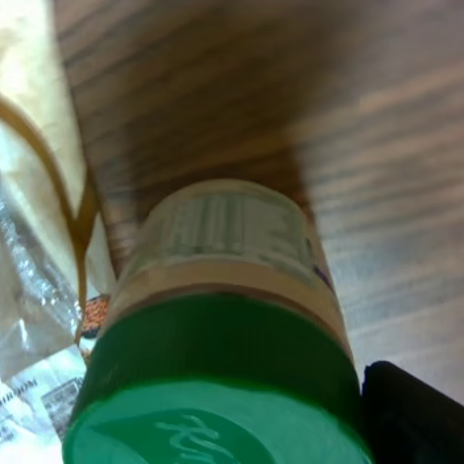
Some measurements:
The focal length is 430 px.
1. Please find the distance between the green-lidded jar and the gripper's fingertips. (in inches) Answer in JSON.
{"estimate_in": 1.0}
